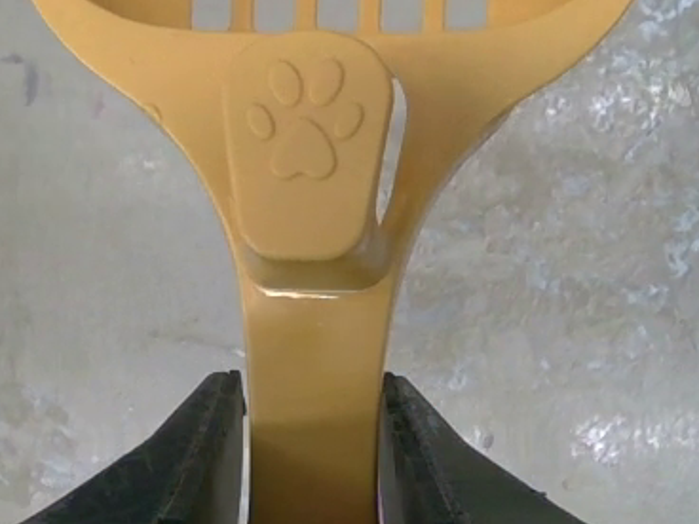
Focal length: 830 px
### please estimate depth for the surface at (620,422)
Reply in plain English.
278 millimeters or so.

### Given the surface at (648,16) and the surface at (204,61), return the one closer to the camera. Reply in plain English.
The surface at (204,61) sits closer.

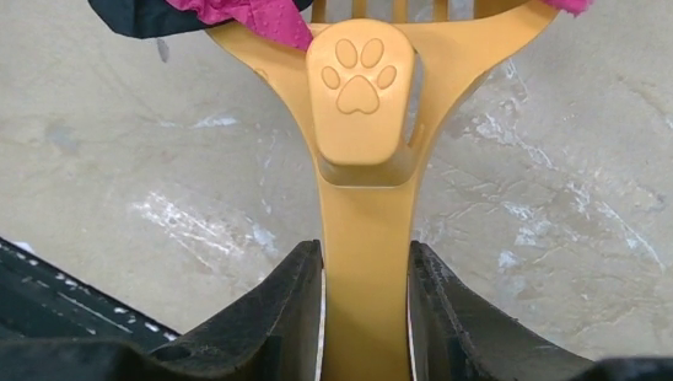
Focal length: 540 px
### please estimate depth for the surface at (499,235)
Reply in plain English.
284 millimeters or so.

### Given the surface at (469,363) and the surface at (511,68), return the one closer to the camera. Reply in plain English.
The surface at (469,363) sits closer.

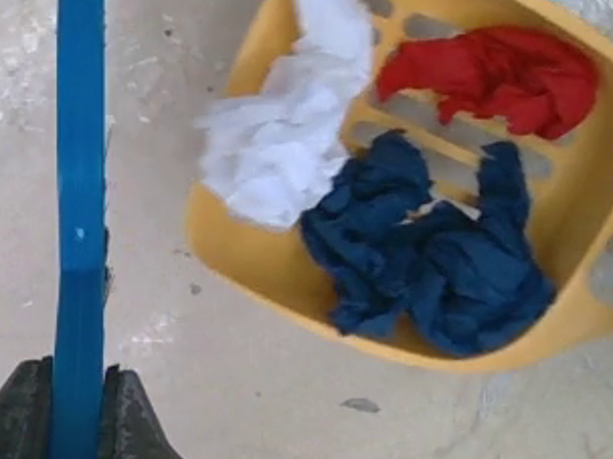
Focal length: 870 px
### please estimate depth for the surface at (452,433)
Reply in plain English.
365 millimeters or so.

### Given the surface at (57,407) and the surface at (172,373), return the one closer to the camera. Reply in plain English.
The surface at (57,407) sits closer.

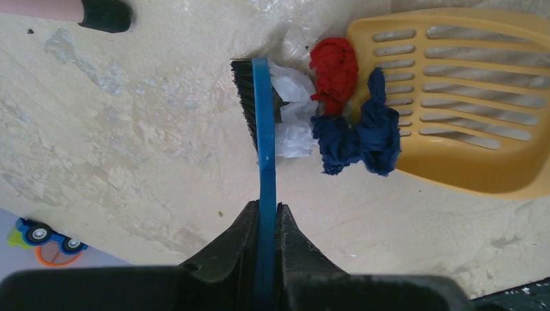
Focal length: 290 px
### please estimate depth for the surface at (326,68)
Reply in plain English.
161 millimeters or so.

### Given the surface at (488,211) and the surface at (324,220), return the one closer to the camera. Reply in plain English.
The surface at (488,211) sits closer.

